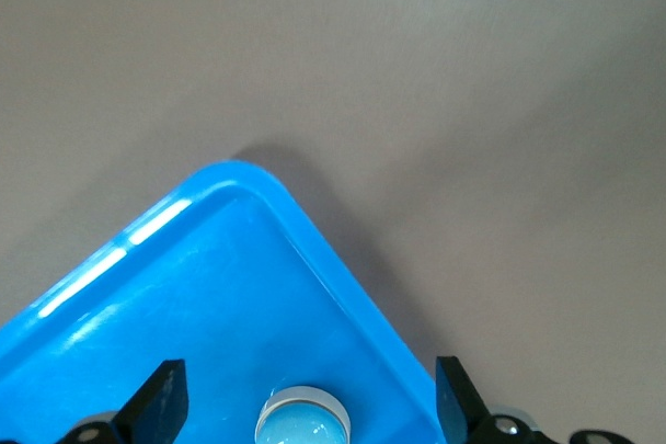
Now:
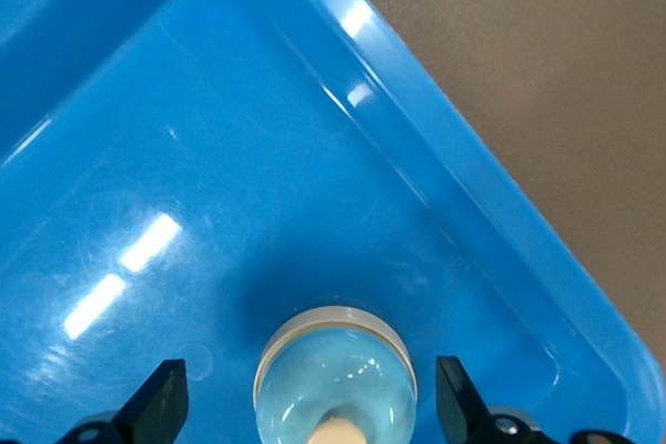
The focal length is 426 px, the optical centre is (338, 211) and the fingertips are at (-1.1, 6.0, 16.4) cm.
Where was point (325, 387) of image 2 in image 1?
[294, 439]
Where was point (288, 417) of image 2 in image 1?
out of view
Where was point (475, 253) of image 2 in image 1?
[392, 368]
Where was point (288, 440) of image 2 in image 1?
out of view
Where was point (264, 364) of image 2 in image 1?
[262, 419]
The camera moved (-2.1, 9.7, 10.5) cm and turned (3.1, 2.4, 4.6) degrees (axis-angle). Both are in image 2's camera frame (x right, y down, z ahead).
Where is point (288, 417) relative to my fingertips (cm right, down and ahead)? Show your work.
Match in image 1: out of view, so can't triangulate
Estimated depth ≈ 14.5 cm
Right of the camera = (x − centre x) × depth / focal length = (288 − 338) × 14.5 / 426 = -1.7 cm
Down from the camera = (y − centre y) × depth / focal length = (417 − 211) × 14.5 / 426 = 7.0 cm
Offset = (right, down, depth) − fingertips = (-1.7, 7.0, 14.5) − (-1.1, 6.0, 16.4) = (-0.6, 1.0, -1.9) cm
Between the fingers? yes
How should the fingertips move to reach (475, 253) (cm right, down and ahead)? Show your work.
Match in image 1: (392, 368)
Lens distortion: small
With the camera's turn undone = (392, 368) rotated by (-3.1, -2.4, -4.6) degrees = (388, 390)
Shift in y = 390 − 253 = 137 px
Pixels from centre = 390 − 211 = 179 px
Depth = (focal length × move down − pixels from centre × move ahead) / shift = (426 × 9.7 − 179 × 10.5) / 137 = (4132.2 − 1879.5) / 137 = 2252.7 / 137 = 16.4 cm
Right of the camera = (x − centre x) × depth / focal length = (475 − 338) × 16.4 / 426 = 5.3 cm
Down from the camera = (y − centre y) × depth / focal length = (253 − 211) × 16.4 / 426 = 1.6 cm
Offset = (right, down, depth) − fingertips = (5.3, 1.6, 16.4) − (-1.1, 6.0, 16.4) = (6.4, -4.4, 0.0) cm
Between the fingers? no
